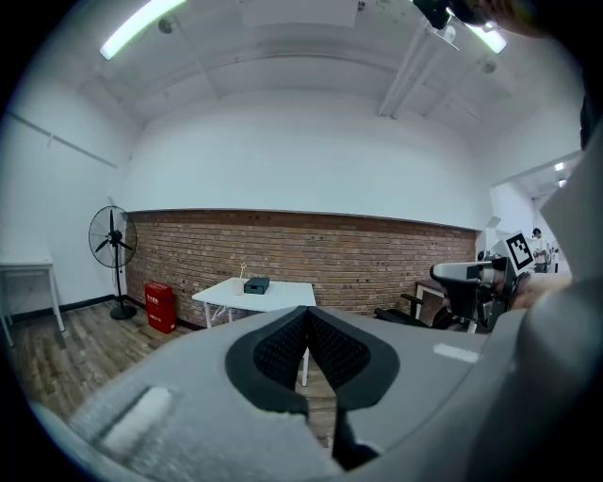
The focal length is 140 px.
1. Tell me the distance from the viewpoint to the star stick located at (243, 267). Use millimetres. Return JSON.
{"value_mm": 1319}
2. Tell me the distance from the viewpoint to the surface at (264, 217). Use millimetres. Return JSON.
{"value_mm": 1373}
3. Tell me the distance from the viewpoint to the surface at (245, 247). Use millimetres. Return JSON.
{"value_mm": 1360}
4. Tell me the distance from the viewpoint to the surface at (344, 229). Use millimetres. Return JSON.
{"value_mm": 1369}
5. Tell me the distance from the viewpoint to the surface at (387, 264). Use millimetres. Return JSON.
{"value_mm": 1353}
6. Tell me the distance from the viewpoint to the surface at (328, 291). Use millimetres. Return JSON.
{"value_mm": 1340}
